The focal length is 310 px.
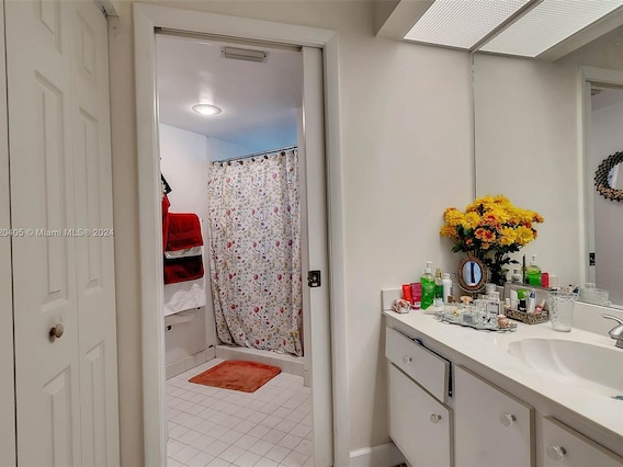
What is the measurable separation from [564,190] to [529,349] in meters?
0.69

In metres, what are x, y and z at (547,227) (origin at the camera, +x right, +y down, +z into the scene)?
(1.07, -0.03, 1.36)

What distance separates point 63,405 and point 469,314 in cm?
140

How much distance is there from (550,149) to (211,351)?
303 centimetres

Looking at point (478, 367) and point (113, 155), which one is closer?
point (478, 367)

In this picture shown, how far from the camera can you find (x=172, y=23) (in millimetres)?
1303

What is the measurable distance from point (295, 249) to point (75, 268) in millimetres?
1841

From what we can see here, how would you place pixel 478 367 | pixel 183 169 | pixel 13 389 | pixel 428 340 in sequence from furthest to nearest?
1. pixel 183 169
2. pixel 428 340
3. pixel 478 367
4. pixel 13 389

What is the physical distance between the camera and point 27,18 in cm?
80

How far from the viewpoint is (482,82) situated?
1.60m

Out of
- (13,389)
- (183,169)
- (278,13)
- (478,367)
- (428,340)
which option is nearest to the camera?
(13,389)

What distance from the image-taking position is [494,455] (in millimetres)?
873

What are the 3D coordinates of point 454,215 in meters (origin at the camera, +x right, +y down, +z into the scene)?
(0.72, -0.09, 1.54)

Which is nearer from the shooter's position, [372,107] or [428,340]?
[428,340]

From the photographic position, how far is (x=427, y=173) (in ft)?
5.15

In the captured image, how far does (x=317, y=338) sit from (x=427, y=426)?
57 centimetres

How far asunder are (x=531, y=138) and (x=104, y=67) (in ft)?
6.08

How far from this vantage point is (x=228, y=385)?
2.48 metres

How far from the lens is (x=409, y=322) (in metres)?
1.30

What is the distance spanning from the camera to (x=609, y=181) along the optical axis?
3.56 ft

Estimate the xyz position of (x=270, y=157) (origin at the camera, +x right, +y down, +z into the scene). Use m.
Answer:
(-0.37, -0.70, 2.87)

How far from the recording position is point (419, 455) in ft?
4.04
